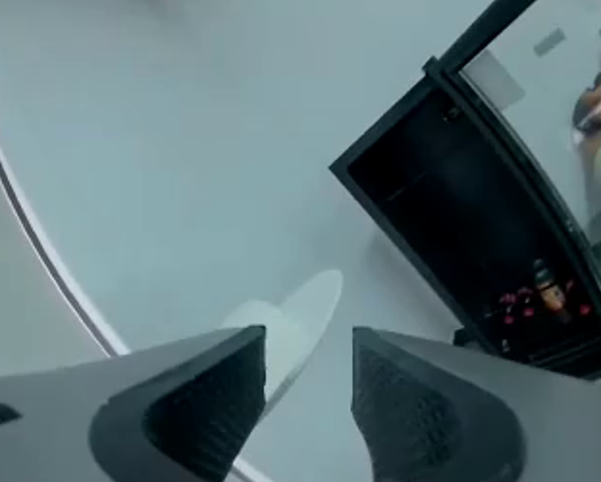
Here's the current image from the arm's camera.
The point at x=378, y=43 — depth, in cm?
86.9
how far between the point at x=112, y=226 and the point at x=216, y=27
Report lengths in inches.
42.6
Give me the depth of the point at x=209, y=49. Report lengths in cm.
119.7
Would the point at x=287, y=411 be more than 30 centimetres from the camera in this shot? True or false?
true
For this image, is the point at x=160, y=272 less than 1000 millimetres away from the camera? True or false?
true
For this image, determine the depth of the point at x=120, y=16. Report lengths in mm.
982
